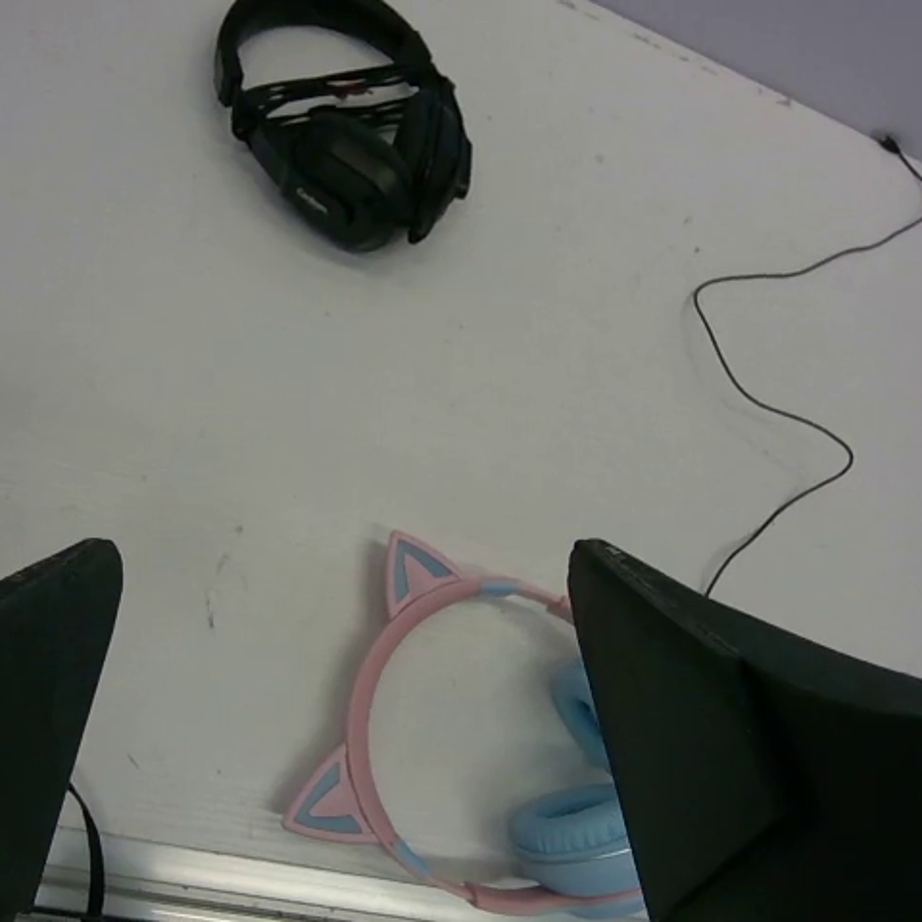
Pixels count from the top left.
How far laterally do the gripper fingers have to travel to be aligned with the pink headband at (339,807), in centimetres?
Left 1.2 centimetres

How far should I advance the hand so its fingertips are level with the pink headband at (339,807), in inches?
1.4 inches

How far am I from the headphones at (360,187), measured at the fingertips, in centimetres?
34.8 centimetres

